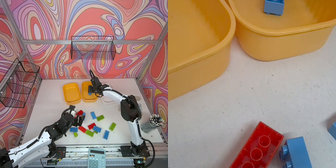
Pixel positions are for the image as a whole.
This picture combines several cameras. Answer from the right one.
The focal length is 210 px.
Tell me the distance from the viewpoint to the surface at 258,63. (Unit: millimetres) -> 310 millimetres from the camera.
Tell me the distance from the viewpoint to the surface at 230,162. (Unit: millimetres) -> 232 millimetres from the camera.
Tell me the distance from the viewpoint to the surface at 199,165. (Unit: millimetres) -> 230 millimetres from the camera.
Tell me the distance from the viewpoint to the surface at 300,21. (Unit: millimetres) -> 361 millimetres from the camera.
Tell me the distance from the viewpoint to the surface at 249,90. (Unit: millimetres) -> 285 millimetres from the camera.
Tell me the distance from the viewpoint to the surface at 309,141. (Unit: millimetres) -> 249 millimetres from the camera.
